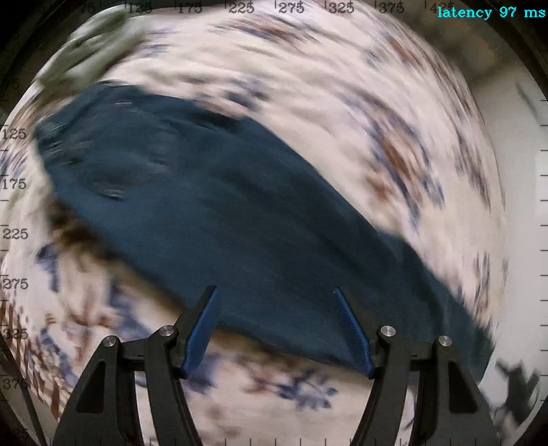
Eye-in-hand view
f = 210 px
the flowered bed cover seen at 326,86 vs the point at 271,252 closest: the point at 271,252
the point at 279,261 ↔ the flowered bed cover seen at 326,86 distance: 28 centimeters
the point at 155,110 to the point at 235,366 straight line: 28 centimeters
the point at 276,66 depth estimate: 26 centimeters
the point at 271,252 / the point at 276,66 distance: 30 centimeters
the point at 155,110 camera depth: 19 centimeters
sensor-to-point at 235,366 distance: 15 centimeters
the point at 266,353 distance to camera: 16 centimeters
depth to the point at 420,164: 26 centimeters
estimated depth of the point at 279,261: 17 centimeters
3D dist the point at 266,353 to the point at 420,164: 34 centimeters
